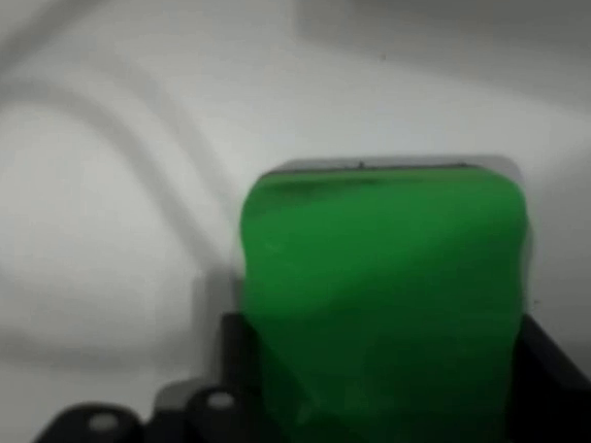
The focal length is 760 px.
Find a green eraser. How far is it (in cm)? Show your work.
Pixel: (382, 246)
Edges: (257, 334), (512, 346)
Size in pixels = sqrt((512 - 257)**2 + (346 - 334)**2) = 255 px
Real size ~ 5.1 cm
Depth = focal length * real size / size in pixels = 760 * 5.1 / 255 = 15.2 cm
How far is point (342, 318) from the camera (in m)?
0.15
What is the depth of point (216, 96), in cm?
16.5
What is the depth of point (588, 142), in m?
0.16
